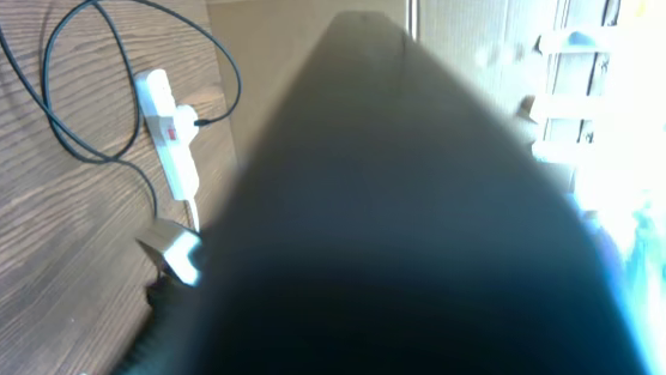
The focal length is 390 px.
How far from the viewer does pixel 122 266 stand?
48.5 cm

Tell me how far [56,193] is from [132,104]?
0.610 feet

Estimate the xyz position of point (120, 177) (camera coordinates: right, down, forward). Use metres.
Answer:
(-0.272, -0.012, 0.492)

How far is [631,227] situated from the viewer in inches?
40.62

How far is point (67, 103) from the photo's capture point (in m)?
0.41

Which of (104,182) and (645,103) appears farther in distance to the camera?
(645,103)

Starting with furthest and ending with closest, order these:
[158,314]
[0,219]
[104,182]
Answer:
1. [104,182]
2. [0,219]
3. [158,314]

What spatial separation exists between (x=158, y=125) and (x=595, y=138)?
949 mm

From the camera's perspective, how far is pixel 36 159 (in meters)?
0.36

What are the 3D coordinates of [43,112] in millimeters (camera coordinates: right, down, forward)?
(-285, -74, 376)

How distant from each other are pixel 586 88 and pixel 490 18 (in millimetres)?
275

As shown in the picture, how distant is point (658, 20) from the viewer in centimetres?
82.5

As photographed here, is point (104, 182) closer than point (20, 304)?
No

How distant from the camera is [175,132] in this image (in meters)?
0.55

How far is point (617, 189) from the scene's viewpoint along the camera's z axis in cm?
98.4

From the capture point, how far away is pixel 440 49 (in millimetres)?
856

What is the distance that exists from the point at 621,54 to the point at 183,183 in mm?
939

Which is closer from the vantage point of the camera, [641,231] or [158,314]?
[158,314]

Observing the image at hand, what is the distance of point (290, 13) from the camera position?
839 millimetres

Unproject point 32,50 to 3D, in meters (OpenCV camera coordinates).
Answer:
(-0.290, -0.132, 0.370)

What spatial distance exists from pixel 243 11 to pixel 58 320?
695 millimetres

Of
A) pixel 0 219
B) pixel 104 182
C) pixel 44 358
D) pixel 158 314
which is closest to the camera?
pixel 158 314

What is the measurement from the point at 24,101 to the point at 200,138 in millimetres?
401
